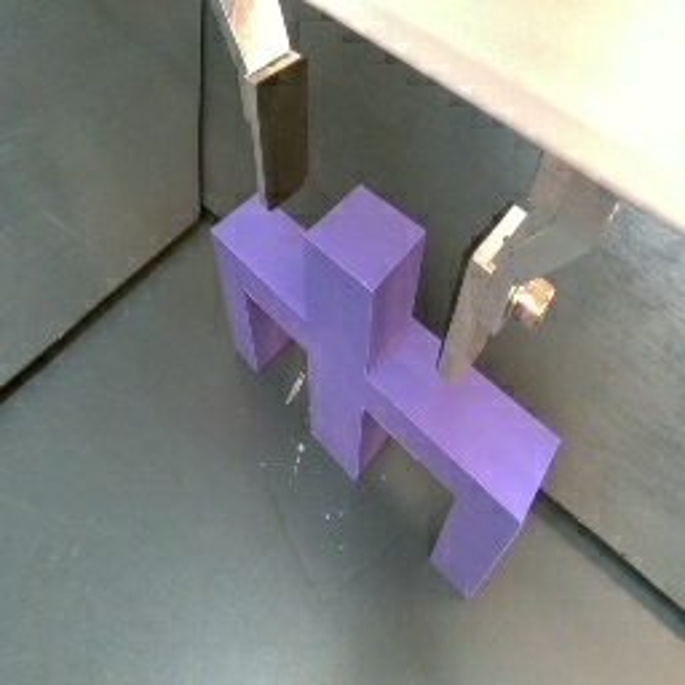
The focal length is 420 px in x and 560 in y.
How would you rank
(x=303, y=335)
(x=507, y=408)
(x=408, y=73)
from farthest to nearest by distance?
(x=408, y=73), (x=303, y=335), (x=507, y=408)

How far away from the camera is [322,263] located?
0.464 feet

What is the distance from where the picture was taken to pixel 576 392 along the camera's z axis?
0.622 ft

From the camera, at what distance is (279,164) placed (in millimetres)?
143

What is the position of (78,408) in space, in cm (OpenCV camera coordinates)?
(-13.9, 2.6, 22.6)

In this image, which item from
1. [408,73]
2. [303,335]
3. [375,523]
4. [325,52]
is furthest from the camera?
[325,52]

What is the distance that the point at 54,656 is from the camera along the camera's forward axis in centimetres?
17.0

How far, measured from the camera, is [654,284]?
17.6cm

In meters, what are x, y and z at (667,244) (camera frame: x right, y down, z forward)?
(0.140, -0.032, 0.174)

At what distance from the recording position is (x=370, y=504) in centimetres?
20.2

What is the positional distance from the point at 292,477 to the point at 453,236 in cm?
12.3

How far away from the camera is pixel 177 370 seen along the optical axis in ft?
0.782

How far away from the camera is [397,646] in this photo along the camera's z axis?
0.173 m

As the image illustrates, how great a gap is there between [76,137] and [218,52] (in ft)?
0.335

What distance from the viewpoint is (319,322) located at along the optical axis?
0.161 metres

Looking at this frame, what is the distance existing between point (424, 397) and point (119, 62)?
0.248 m

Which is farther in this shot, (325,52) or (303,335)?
(325,52)

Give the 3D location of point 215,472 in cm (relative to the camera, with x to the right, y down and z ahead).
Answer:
(-5.9, 4.8, 20.9)

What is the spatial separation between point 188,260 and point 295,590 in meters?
0.176

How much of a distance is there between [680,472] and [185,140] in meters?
0.305

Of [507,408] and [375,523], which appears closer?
[507,408]

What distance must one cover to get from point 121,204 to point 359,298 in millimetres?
196

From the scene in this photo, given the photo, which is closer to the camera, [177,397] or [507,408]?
[507,408]
